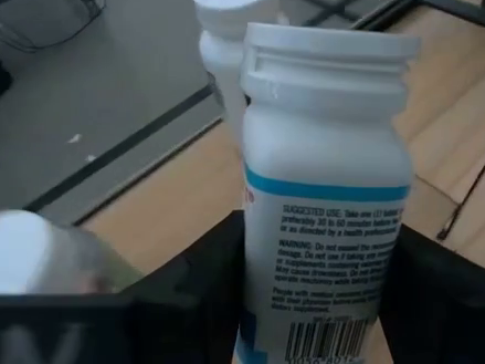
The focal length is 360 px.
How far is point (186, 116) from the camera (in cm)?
162.6
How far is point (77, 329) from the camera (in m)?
0.034
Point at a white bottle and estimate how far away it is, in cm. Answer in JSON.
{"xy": [329, 174], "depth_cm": 7.1}
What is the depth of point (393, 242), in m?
0.082
